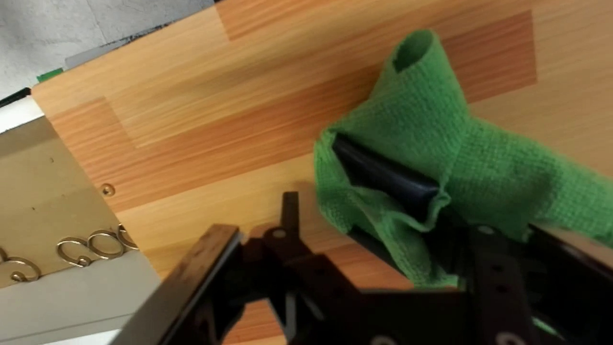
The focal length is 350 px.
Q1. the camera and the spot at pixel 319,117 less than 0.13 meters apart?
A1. nope

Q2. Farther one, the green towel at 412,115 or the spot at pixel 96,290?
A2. The spot at pixel 96,290 lies farther out.

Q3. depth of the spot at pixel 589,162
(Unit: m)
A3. Roughly 0.161 meters from the viewpoint.

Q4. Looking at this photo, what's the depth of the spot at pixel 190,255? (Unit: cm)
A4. 10.9 centimeters from the camera.

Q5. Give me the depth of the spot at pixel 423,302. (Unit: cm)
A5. Around 9.1 centimeters.

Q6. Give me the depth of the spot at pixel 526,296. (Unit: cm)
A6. Looks like 8.5 centimeters.

